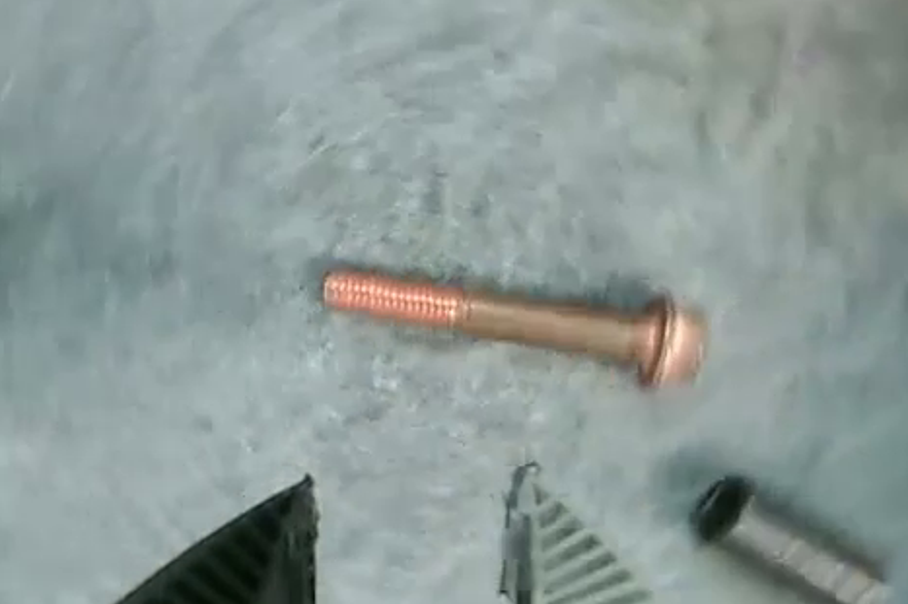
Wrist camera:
Prompt: Can you tell how far the loose sleeve is from the camera? I need it in millimeters. No need to be exact. Digits only.
Response: 175

Prompt: How wide is the loose sleeve, so I know how far to open the claw? I need it in millimeters. No need to be exact. Digits only.
Response: 14

